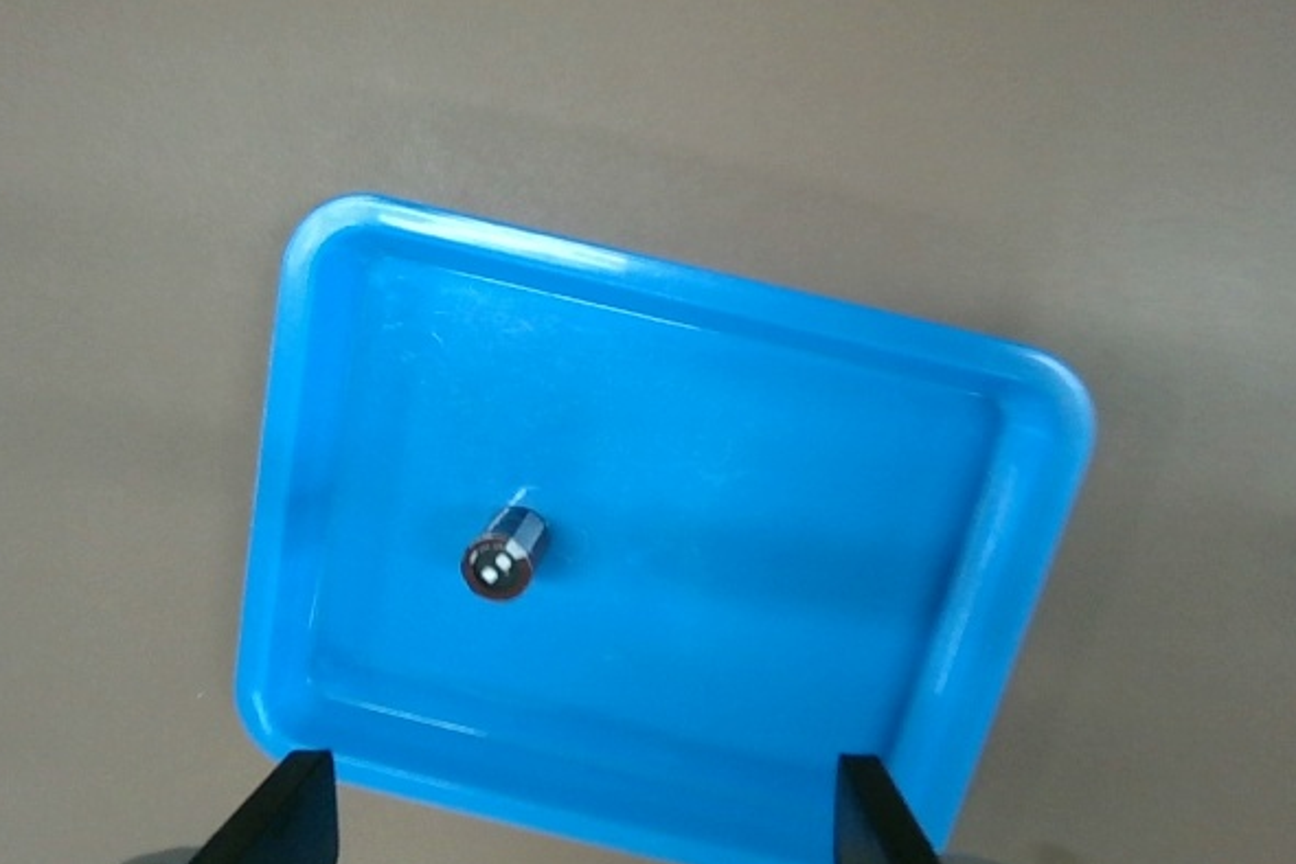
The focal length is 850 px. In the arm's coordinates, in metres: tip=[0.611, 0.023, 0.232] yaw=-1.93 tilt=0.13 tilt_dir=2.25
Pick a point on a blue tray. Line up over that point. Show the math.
Blue tray: at (762, 516)
Going straight down, the gripper lands at: (648, 517)
Gap right in the image ≈ 0.051 m
Gap up in the image ≈ 0.001 m
Image right, in the arm's axes = (cos(yaw), sin(yaw)) = (cos(-1.93), sin(-1.93)) = (-0.352, -0.936)
Image up, in the arm's axes = (-sin(yaw), cos(yaw)) = (0.936, -0.352)
Move = gap right * image right + gap up * image up = 0.051 * (-0.352, -0.936) + 0.001 * (0.936, -0.352) = (-0.017, -0.048) m
New position = tip + move = (0.611, 0.023) + (-0.017, -0.048) = (0.594, -0.025) m
Distance to move = sqrt((-0.017)^2 + (-0.048)^2) = 0.051 m
Lined up already (within 0.02 m)? 0.051 >= 0.02, so no
